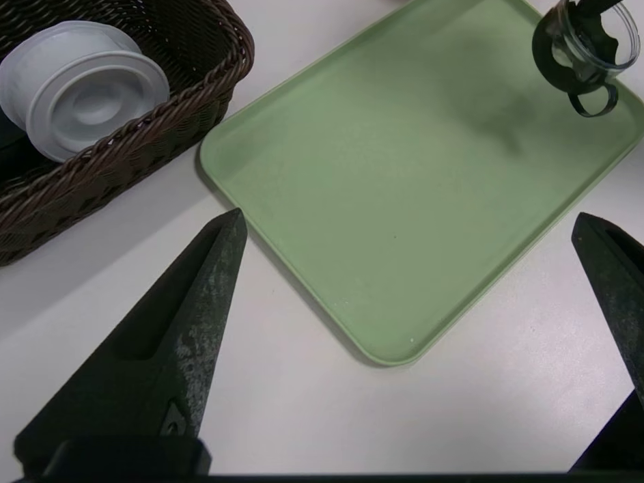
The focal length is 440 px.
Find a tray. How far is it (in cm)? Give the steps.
Location: (382, 195)
Edge pixels: (344, 44), (523, 255)
Apparent size = sqrt((523 - 344)^2 + (255 - 44)^2) = 277 px
True size: about 27.3 cm
Distance from the camera = focal length * true size / apparent size = 440 * 27.3 / 277 = 43.4 cm
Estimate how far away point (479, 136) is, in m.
0.428
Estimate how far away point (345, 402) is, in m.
0.341
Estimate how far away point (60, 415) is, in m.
0.063
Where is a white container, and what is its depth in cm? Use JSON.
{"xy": [82, 101], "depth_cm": 30.9}
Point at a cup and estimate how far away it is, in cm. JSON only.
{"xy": [584, 49], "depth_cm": 32.3}
